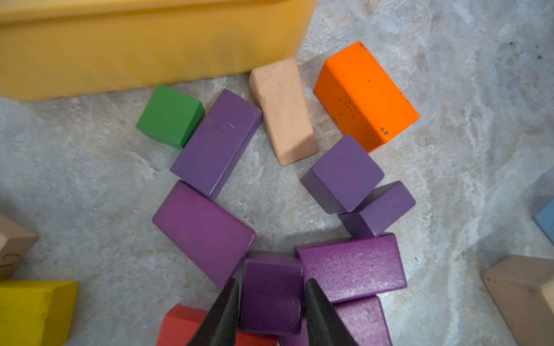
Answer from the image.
**Question:** Give your best guess for how wide the tan bar is.
[a] 30 mm
[b] 73 mm
[c] 19 mm
[d] 47 mm
**Answer:** a

**Question:** Of the small purple brick and the green cube, which is a longer way from the camera?
[a] the small purple brick
[b] the green cube
**Answer:** b

**Question:** Give an estimate of the distance between the orange block located at (366, 96) and the tan bar located at (283, 110).
[a] 50 mm
[b] 23 mm
**Answer:** a

